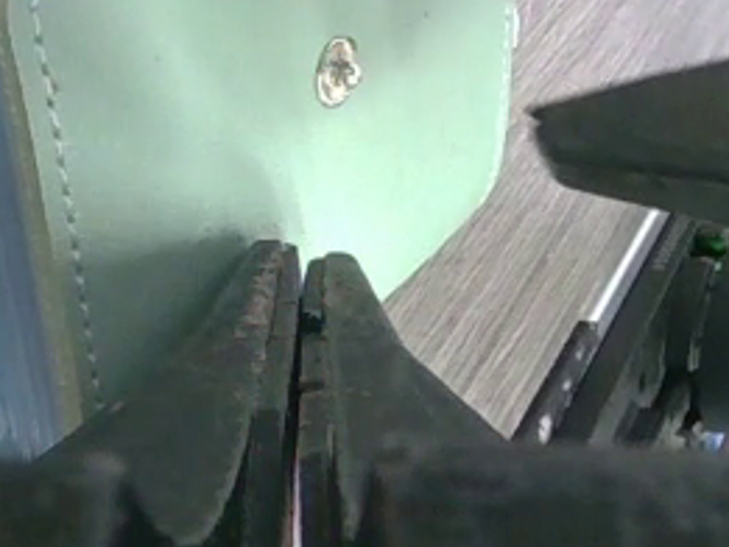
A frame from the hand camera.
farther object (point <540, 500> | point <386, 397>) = Point <386, 397>
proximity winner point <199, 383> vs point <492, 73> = Point <199, 383>
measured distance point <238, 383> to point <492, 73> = 10.8 cm
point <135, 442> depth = 8.6 cm
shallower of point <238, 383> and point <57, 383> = Point <238, 383>
